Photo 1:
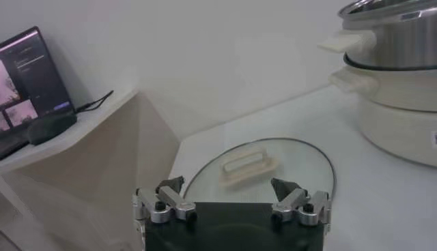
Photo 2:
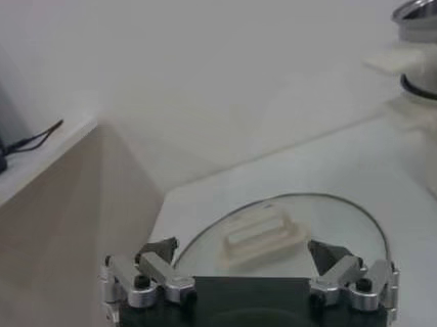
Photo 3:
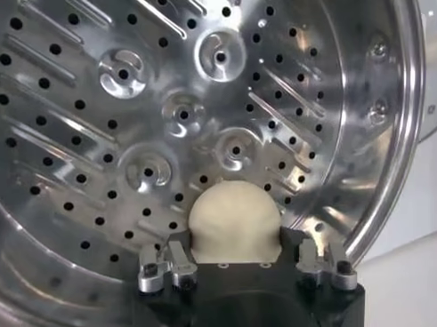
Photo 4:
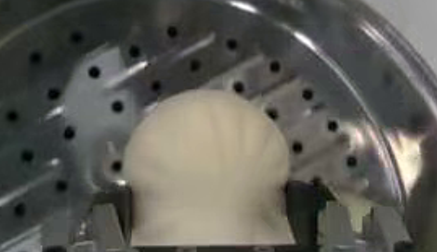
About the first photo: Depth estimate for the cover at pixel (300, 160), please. About 41.1 centimeters.
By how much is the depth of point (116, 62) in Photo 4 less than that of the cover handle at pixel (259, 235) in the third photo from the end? 9.5 centimeters.
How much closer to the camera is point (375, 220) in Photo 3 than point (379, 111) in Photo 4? 7.9 centimeters.
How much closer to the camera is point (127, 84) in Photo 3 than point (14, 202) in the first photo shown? 61.8 centimeters.
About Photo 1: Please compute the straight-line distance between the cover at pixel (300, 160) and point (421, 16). About 26.1 centimeters.
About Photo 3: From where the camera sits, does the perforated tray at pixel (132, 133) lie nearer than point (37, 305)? No.
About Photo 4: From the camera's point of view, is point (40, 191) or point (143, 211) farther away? Point (40, 191).
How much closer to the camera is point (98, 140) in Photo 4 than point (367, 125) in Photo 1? 7.6 centimeters.
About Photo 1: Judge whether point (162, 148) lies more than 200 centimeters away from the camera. No.
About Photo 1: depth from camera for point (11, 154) About 45.0 centimeters.
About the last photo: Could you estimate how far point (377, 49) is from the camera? About 25.5 centimeters.
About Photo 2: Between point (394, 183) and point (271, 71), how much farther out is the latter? About 17.5 centimeters.
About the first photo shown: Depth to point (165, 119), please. About 70.1 centimeters.
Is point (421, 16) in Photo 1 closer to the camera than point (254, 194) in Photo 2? Yes.
